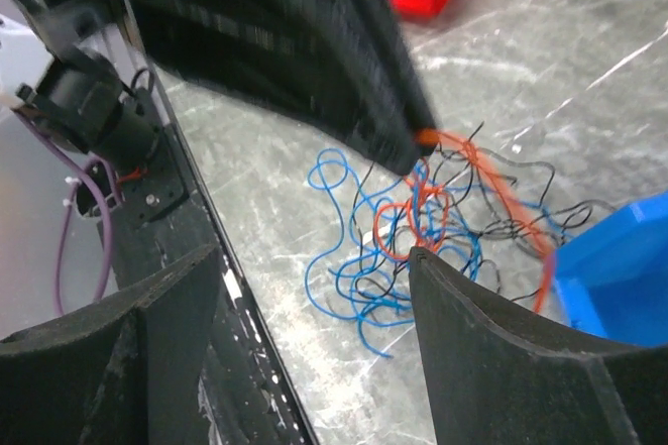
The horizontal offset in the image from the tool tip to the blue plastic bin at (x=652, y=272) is 216 millimetres to the right.
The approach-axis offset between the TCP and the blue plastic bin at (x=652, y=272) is 65 millimetres.
